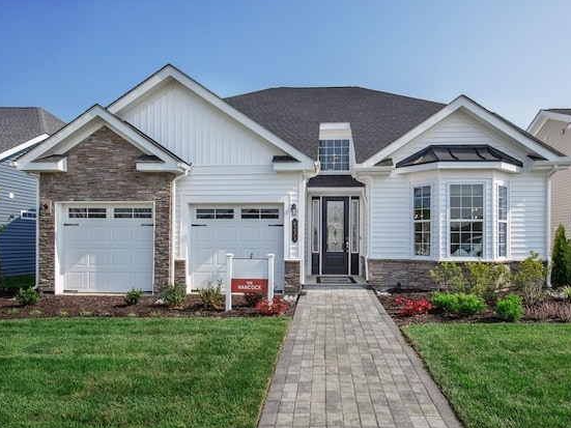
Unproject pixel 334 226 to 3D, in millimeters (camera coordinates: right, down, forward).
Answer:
(1757, 446, 14464)

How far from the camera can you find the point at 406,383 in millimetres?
4896

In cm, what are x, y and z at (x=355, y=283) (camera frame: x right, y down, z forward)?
(219, 215, 1244)

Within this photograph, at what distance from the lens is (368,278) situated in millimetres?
12315

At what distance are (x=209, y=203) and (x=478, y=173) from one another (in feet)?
25.3

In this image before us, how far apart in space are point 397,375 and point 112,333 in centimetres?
502

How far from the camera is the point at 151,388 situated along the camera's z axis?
4761mm

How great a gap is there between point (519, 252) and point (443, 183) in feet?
10.6

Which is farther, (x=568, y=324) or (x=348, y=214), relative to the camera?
(x=348, y=214)

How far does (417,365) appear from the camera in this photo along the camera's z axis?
5.55 m

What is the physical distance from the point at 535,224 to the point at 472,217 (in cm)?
213

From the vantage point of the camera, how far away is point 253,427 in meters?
3.81

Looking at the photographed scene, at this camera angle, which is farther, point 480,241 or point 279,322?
point 480,241

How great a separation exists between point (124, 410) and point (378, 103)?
1669 cm

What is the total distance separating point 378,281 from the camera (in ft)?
39.6

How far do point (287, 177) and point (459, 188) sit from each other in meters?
4.97

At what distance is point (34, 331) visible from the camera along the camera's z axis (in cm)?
753

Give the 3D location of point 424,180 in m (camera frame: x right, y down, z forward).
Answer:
(4.11, -0.98, 11.85)

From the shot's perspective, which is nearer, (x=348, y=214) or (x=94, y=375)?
(x=94, y=375)

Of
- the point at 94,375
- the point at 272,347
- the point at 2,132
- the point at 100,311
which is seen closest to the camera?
the point at 94,375

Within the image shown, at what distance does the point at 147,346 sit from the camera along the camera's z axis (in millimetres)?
6422

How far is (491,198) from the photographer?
11.4 metres

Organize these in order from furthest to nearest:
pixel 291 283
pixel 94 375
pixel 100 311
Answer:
pixel 291 283, pixel 100 311, pixel 94 375
